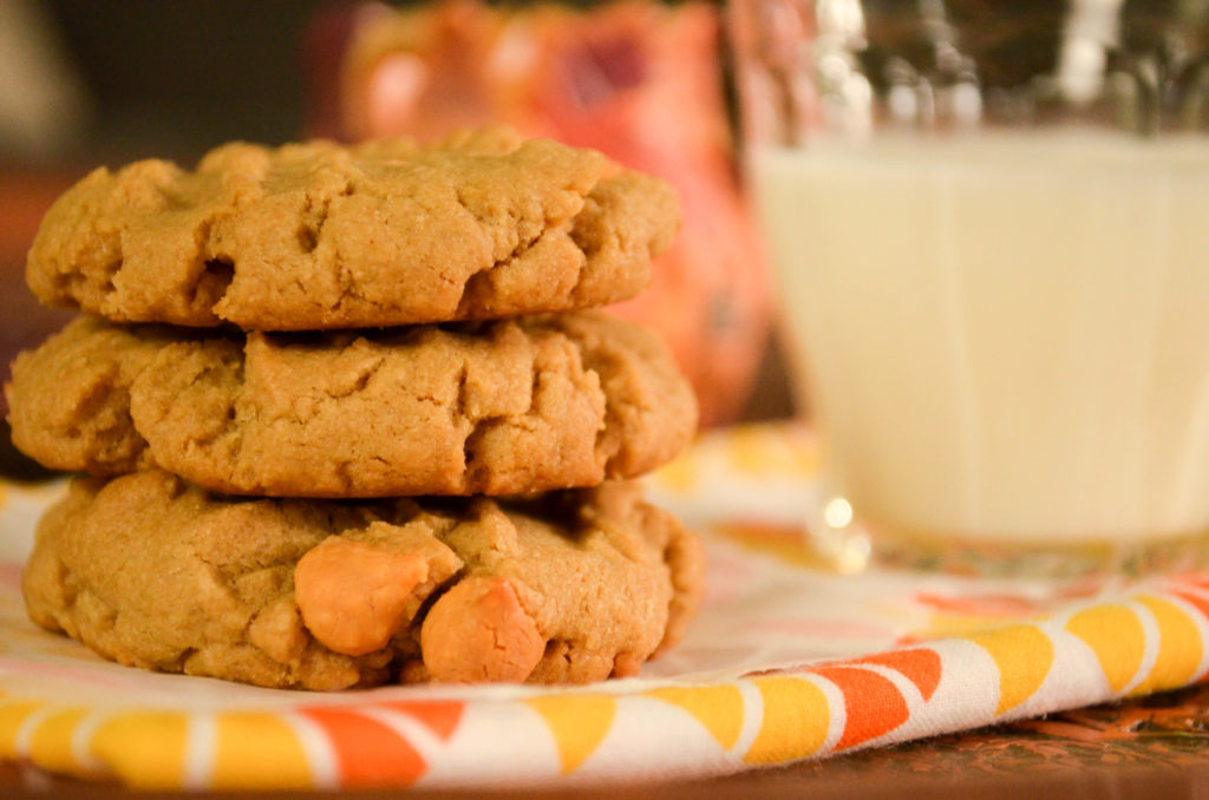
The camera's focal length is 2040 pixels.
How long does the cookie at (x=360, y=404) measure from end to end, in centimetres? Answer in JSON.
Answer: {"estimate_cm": 6.7}
